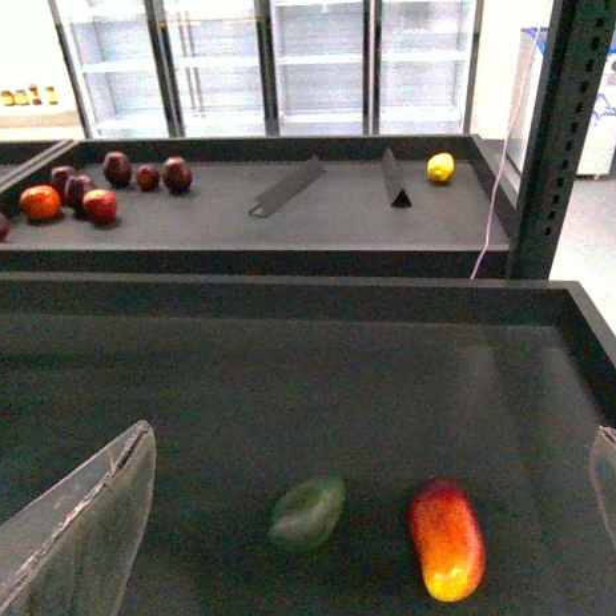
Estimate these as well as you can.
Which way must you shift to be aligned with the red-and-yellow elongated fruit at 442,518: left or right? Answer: right
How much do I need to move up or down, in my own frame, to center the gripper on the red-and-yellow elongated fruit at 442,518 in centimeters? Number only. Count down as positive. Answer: +33.3
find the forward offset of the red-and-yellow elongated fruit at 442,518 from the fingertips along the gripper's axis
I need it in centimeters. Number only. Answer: 26.2
